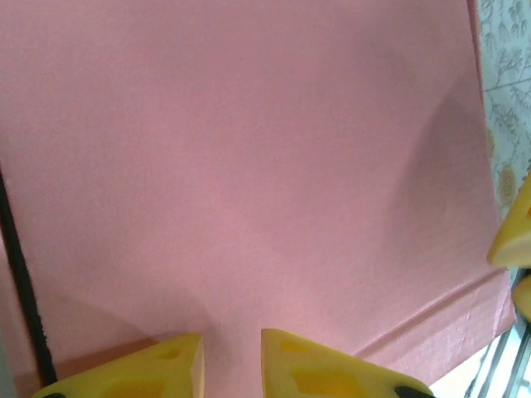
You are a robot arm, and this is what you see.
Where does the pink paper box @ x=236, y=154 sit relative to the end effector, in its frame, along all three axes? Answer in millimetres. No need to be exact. right: 2 mm; up: 38 mm; forward: 35 mm
